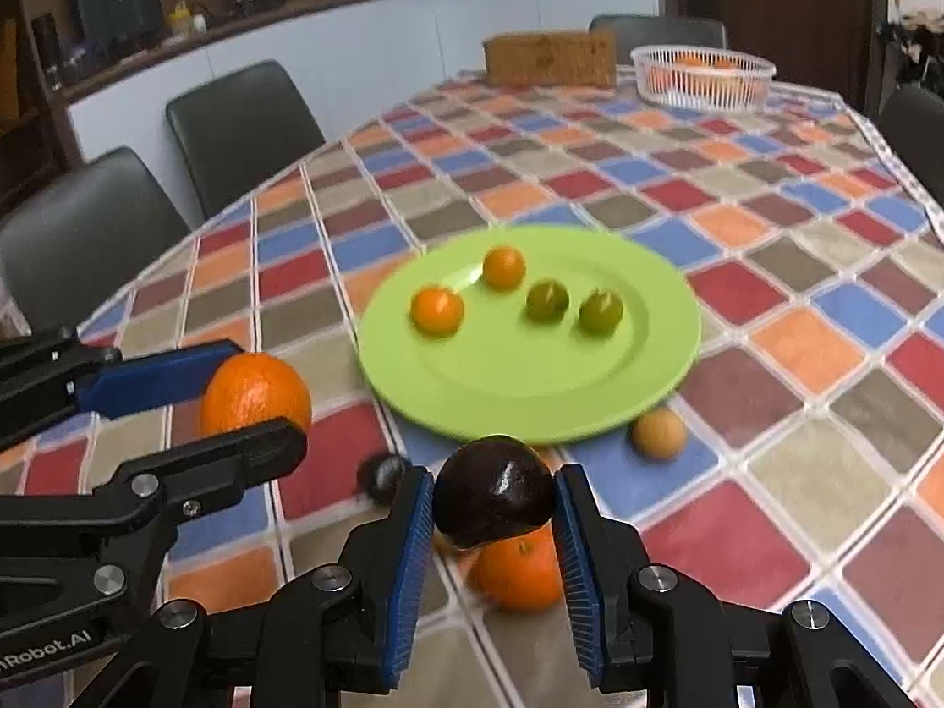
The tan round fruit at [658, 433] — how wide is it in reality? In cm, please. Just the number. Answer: 2.8
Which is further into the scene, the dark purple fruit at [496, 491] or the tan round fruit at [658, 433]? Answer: tan round fruit
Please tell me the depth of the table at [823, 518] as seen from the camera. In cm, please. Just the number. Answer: 21.1
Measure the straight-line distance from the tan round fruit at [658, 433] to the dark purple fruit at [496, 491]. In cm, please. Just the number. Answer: 15.8
